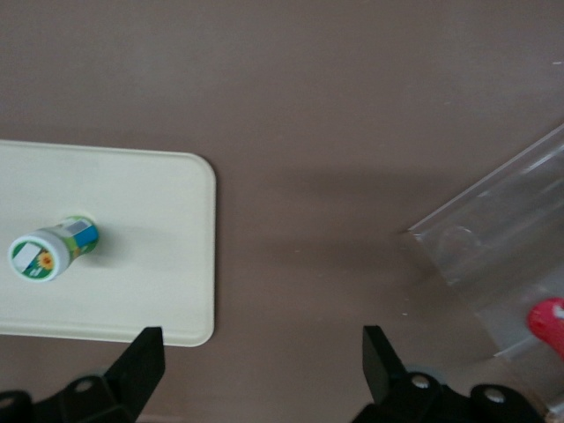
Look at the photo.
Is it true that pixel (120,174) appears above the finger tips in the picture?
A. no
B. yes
B. yes
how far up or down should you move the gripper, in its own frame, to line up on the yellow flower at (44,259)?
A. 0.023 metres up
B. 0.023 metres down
B. 0.023 metres down
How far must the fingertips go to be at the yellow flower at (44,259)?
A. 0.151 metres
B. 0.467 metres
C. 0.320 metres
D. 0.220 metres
C. 0.320 metres
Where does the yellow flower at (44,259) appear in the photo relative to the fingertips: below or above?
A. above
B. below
A. above
